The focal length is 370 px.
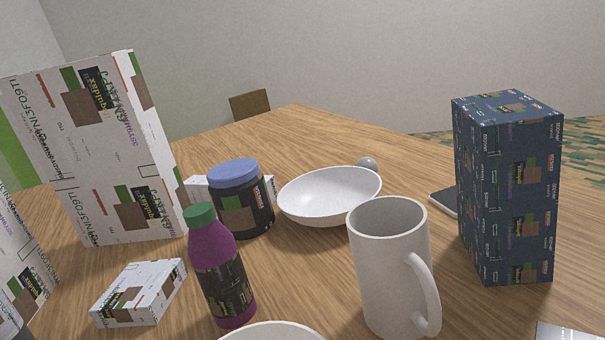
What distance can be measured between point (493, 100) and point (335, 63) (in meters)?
2.462

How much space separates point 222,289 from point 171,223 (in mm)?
255

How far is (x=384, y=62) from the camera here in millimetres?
2607

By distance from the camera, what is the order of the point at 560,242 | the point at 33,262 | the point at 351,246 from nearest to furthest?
the point at 351,246 → the point at 560,242 → the point at 33,262

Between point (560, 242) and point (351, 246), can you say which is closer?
point (351, 246)

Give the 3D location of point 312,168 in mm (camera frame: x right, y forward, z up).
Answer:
(21, 741, 3)

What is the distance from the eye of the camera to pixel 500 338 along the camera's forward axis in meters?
0.316

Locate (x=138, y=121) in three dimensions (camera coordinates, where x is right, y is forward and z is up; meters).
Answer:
(-0.232, 0.521, 0.068)

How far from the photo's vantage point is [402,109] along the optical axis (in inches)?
106.87

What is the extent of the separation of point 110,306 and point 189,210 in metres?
0.173

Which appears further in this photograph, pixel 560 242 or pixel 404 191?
pixel 404 191

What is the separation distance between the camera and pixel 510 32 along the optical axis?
7.586ft

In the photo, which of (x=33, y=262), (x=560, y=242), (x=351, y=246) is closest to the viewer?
(x=351, y=246)

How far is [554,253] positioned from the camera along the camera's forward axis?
1.132 feet

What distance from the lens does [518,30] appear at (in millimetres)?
2294

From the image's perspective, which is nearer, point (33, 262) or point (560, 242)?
point (560, 242)

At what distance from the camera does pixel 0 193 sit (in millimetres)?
482

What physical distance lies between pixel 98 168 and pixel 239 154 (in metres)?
0.390

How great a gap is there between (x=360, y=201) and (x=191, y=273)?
0.267 m

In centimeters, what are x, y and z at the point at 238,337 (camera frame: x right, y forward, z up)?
(-5.7, 33.1, -15.1)

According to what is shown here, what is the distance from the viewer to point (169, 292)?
45.4cm

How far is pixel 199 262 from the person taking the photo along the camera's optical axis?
1.178ft

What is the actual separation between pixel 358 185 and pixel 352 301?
238mm
